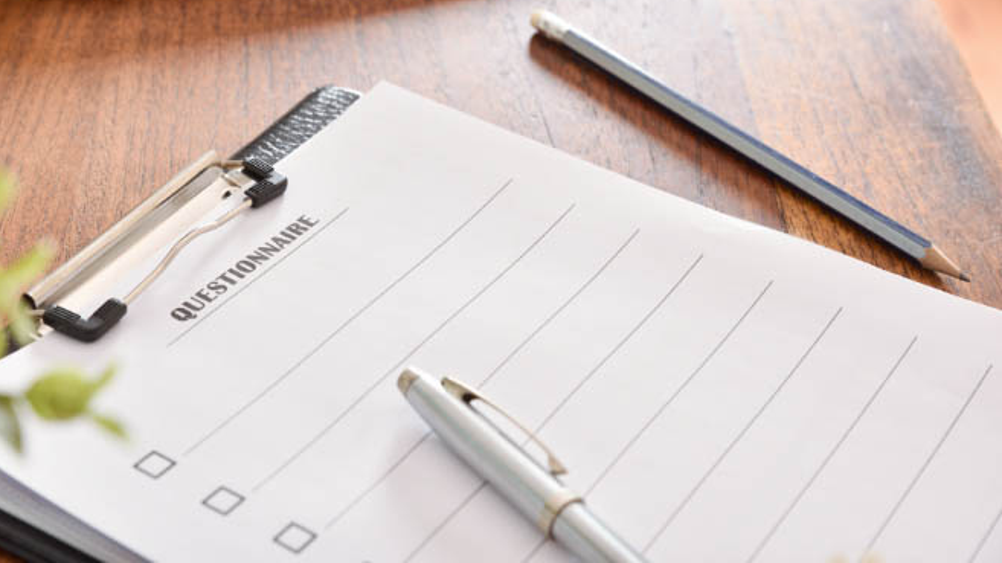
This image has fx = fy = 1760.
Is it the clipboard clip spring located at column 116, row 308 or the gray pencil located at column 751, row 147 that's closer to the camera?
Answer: clipboard clip spring
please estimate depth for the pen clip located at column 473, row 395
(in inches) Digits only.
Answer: 17.4
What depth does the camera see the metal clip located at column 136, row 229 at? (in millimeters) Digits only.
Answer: 499
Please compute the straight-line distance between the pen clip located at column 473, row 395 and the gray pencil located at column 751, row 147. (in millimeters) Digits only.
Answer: 150
